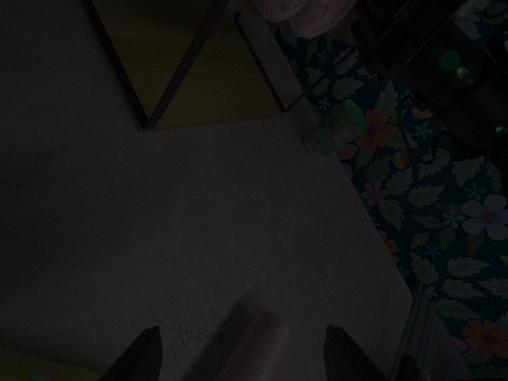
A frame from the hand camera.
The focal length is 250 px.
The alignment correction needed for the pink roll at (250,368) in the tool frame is 0.2 cm to the right and 14.8 cm down.
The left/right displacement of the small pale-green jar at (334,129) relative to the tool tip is 16.0 cm to the right.
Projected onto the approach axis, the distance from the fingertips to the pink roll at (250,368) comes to 7.8 cm.
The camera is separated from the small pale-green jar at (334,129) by 46.2 cm.
